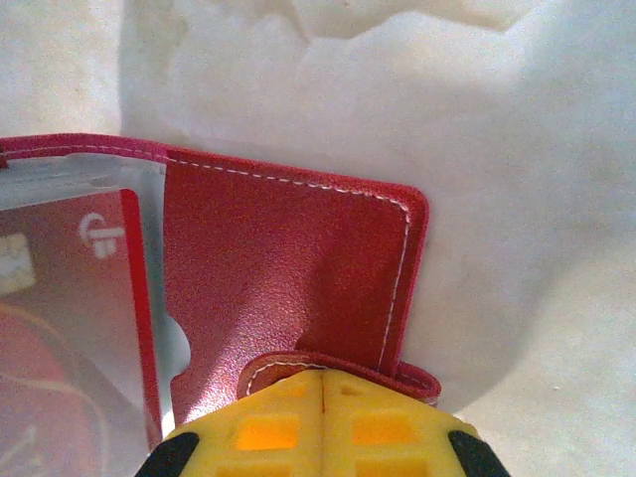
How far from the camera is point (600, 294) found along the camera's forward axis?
74mm

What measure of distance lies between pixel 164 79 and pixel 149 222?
34 mm

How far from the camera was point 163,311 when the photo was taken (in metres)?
0.106

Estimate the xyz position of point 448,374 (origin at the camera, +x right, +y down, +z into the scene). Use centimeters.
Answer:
(3.0, 3.0, 8.9)

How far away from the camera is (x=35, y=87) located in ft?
0.321

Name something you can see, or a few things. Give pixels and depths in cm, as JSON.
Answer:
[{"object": "red credit card", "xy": [70, 338], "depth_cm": 8.3}]

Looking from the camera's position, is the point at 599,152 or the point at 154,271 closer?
the point at 599,152

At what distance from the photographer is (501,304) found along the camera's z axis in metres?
0.080

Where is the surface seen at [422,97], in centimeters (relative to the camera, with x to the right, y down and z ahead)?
(1.9, -2.7, 7.2)

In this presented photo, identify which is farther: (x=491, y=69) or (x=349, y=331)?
(x=349, y=331)

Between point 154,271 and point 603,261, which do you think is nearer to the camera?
point 603,261

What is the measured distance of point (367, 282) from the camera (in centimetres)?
8.4

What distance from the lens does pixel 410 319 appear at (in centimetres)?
8.7

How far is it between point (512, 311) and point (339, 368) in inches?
1.56

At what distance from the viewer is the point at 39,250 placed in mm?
74

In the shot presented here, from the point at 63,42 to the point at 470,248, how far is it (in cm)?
10.3

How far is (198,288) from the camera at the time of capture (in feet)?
0.325

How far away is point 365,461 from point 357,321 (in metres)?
0.034
